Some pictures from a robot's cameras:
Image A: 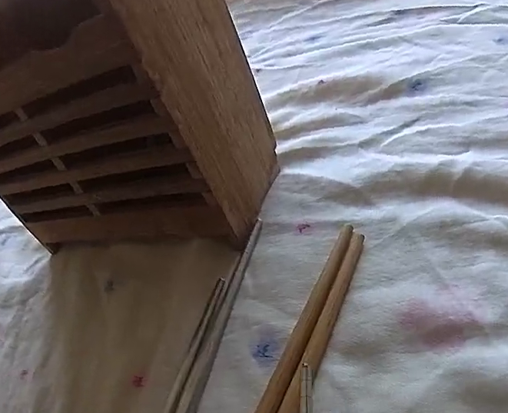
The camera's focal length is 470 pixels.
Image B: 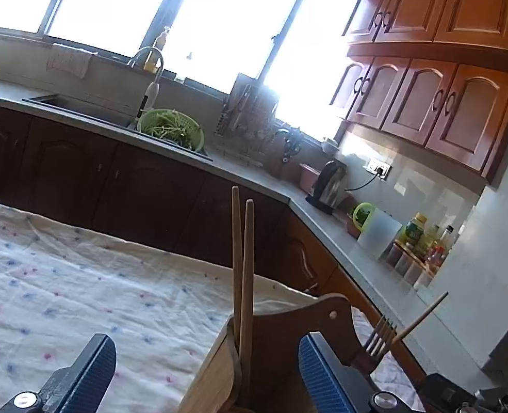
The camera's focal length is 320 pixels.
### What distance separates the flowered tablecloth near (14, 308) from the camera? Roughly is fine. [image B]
The flowered tablecloth near (14, 308) lies at roughly 257 mm from the camera.

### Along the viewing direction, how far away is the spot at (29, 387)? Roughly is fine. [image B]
Along the camera's viewing axis, the spot at (29, 387) is 191 mm out.

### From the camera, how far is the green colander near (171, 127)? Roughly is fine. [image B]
Looking through the camera, the green colander near (171, 127) is about 1358 mm away.

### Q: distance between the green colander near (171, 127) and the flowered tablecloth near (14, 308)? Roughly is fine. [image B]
The green colander near (171, 127) and the flowered tablecloth near (14, 308) are 1198 mm apart.

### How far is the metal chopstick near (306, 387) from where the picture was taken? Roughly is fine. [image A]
The image puts the metal chopstick near (306, 387) at a depth of 147 mm.

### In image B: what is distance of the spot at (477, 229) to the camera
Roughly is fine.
The distance from the camera to the spot at (477, 229) comes out to 854 mm.

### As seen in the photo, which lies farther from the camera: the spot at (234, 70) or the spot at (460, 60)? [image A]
Looking at the spot at (234, 70) and the spot at (460, 60), the one further back is the spot at (460, 60).

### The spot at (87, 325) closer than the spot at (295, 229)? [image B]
yes

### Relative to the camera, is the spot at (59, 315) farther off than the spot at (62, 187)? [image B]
no

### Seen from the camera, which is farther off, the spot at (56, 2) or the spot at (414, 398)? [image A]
As for the spot at (56, 2) and the spot at (414, 398), the farther away is the spot at (56, 2).

